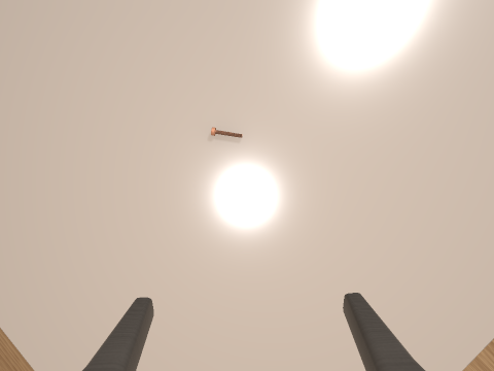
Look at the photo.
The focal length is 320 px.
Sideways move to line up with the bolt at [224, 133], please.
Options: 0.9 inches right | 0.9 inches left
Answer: 0.9 inches left
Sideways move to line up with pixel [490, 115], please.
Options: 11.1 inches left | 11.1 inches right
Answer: 11.1 inches right
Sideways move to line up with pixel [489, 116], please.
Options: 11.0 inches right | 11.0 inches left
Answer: 11.0 inches right
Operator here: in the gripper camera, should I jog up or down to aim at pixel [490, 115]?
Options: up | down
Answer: up
